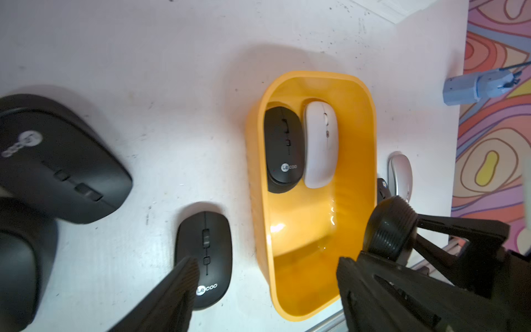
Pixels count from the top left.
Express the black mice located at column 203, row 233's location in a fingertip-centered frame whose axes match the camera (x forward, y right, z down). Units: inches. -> 3.6, -2.5, 0.6
